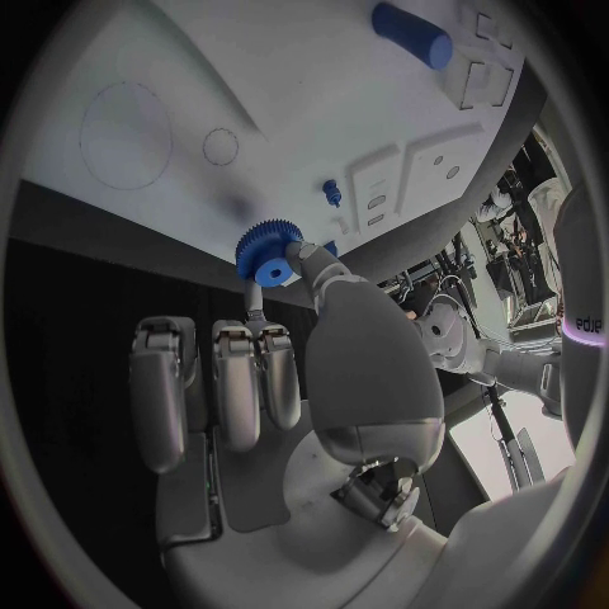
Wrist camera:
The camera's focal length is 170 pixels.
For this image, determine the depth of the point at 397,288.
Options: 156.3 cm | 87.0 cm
156.3 cm
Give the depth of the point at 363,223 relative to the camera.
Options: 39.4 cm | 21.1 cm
21.1 cm
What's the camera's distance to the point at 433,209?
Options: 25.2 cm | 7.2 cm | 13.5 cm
25.2 cm
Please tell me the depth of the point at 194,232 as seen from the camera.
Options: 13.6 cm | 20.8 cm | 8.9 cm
13.6 cm
